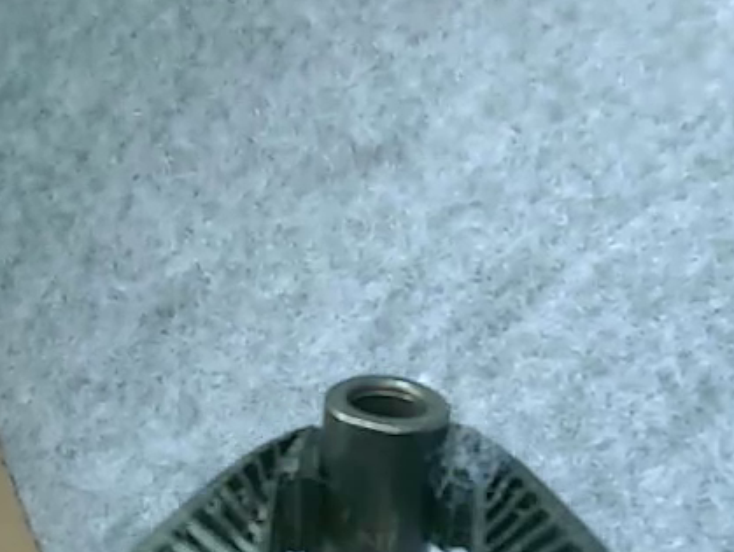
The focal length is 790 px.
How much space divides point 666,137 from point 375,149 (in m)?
0.070

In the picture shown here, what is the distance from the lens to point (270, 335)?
203 mm

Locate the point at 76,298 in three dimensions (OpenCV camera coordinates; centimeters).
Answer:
(-8.2, 0.7, 23.0)

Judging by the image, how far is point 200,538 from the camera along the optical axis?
95 mm

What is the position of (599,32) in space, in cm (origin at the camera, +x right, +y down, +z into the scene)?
(5.5, -5.7, 18.4)

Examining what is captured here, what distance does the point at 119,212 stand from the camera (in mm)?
230

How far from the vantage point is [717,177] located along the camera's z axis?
0.546 feet

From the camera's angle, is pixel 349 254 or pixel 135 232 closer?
pixel 349 254

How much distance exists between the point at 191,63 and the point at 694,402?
0.531ft

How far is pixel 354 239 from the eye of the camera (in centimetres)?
19.8

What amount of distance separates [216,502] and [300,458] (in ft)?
0.049

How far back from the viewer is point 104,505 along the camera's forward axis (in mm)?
212

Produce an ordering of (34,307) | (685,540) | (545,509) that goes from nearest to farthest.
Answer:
(545,509)
(685,540)
(34,307)

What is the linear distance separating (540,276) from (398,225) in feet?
0.125

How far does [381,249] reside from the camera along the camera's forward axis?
0.195 metres

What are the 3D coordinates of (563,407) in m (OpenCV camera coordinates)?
(0.043, 0.029, 0.170)

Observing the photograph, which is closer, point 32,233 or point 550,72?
point 550,72

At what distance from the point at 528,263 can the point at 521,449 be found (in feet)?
0.138

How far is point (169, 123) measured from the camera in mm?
229

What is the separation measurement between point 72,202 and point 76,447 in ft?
0.232

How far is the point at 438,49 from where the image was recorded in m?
0.200

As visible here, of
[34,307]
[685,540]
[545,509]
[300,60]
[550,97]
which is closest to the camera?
[545,509]

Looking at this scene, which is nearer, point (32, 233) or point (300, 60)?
point (300, 60)
